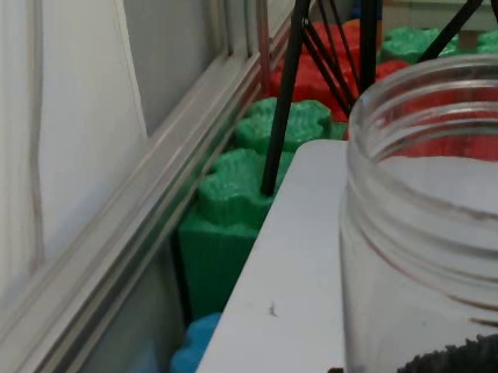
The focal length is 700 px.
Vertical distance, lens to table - 370 mm
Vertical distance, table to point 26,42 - 169 mm
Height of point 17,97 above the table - 131 mm
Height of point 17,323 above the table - 0 mm
